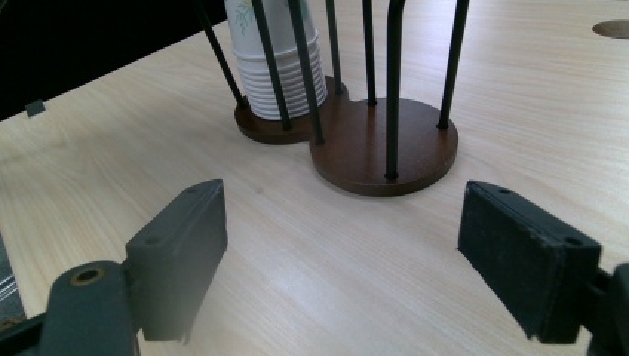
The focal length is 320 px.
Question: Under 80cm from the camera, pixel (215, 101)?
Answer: Yes

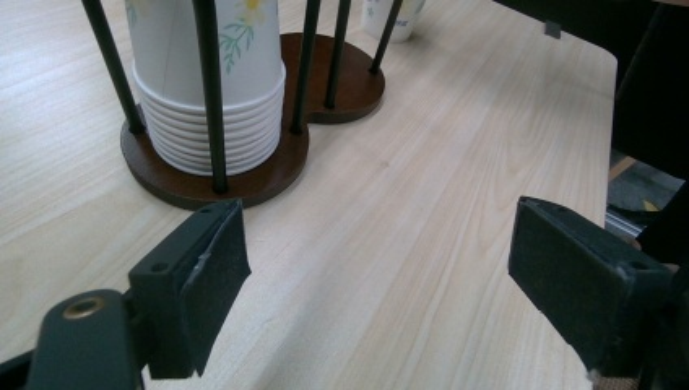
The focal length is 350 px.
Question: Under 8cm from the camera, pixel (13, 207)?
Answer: No

